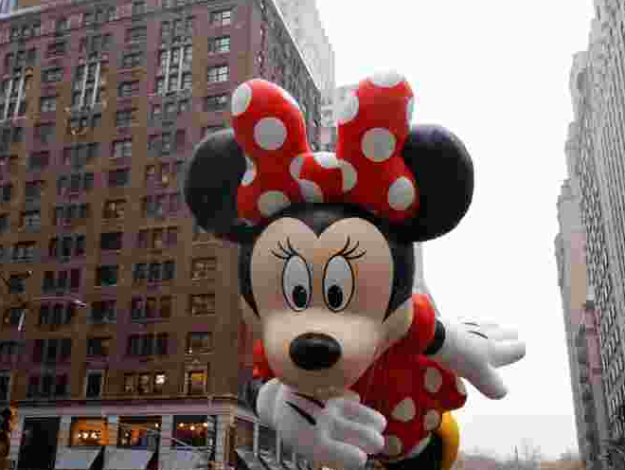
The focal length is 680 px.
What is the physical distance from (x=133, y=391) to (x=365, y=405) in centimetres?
4306

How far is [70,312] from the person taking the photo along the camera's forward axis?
48559 mm

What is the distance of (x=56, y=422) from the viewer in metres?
46.0

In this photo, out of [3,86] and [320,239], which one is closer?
[320,239]

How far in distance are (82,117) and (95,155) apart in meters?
4.06

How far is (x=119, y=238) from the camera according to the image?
49.8 meters

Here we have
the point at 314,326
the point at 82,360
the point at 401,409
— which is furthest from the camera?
the point at 82,360

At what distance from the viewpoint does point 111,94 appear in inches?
2149

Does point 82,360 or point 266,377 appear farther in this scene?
point 82,360

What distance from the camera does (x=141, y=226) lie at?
163 feet

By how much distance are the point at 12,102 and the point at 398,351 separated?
196ft

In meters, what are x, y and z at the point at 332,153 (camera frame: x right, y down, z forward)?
(0.16, -0.64, 5.42)

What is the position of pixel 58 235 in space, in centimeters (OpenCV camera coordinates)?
(-1935, 4, 5125)

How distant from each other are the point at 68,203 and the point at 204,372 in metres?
18.2

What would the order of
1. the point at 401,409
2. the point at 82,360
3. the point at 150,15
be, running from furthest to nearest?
the point at 150,15 > the point at 82,360 > the point at 401,409

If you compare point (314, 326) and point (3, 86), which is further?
point (3, 86)

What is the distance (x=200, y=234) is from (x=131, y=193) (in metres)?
7.16

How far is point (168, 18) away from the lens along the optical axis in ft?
182

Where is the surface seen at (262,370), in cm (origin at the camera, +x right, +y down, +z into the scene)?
(-41, 113, 564)

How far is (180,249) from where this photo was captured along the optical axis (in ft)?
157

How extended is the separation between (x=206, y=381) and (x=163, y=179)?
15.7 m

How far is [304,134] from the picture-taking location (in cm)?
552

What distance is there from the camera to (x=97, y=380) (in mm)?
46700
